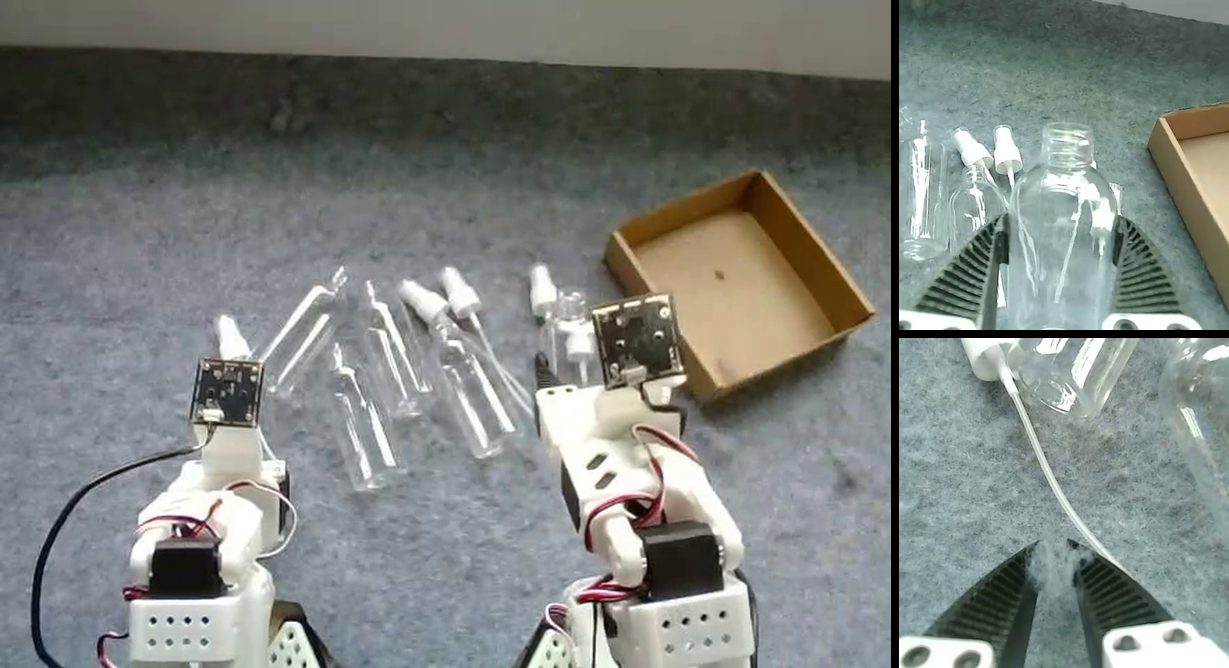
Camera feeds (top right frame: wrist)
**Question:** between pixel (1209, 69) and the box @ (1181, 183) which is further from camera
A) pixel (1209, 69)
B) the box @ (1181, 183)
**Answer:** A

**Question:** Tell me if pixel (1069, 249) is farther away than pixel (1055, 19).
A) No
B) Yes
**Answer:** A

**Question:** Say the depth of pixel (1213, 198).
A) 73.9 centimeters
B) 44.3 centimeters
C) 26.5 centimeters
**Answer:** C

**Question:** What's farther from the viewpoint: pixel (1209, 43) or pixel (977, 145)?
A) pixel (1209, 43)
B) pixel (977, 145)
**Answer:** A

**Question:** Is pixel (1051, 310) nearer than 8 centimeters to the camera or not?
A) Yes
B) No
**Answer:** B

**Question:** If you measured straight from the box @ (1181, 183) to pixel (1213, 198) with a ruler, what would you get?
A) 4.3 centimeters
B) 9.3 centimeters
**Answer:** A

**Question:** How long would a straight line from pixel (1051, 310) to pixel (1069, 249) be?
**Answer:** 2.6 centimeters

